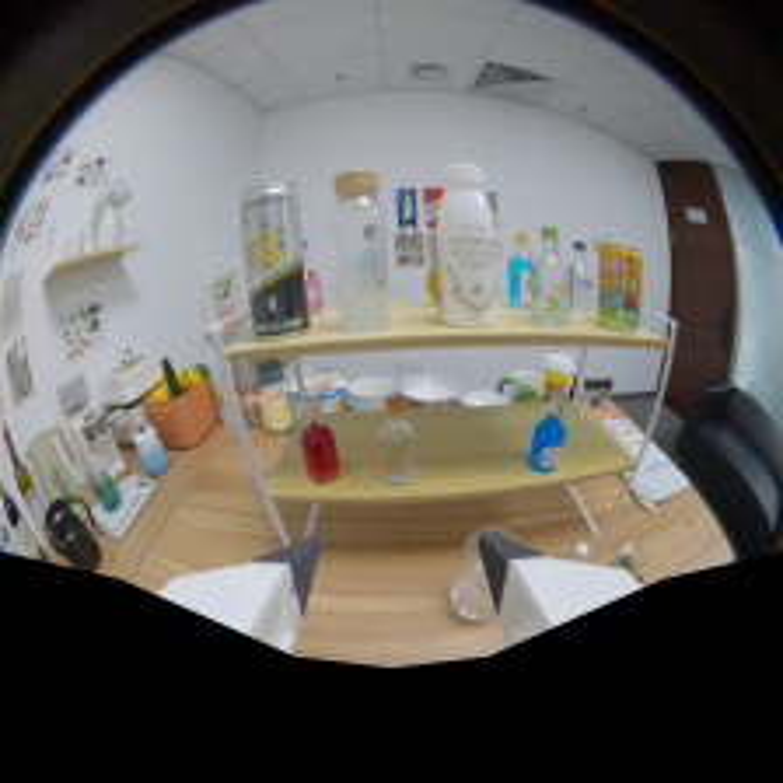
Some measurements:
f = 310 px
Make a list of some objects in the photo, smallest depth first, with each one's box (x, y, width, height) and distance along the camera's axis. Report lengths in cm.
black and silver can: [241, 182, 70, 154]; 20.6 cm
white bottle: [437, 164, 63, 161]; 22.0 cm
yellow beverage can: [598, 245, 45, 87]; 22.2 cm
clear glass: [336, 192, 56, 140]; 22.8 cm
small clear glass bottle: [535, 227, 35, 102]; 23.6 cm
clear glass: [451, 528, 70, 94]; 25.6 cm
blue liquid bottle: [528, 388, 38, 84]; 30.1 cm
small clear glass bottle: [378, 395, 38, 91]; 30.6 cm
red liquid bottle: [301, 419, 38, 63]; 31.3 cm
clear glass: [573, 248, 25, 67]; 32.5 cm
blue liquid bottle: [507, 234, 24, 77]; 32.7 cm
two-tier wooden rack: [206, 304, 472, 241]; 37.5 cm
orange basket: [143, 378, 77, 73]; 63.9 cm

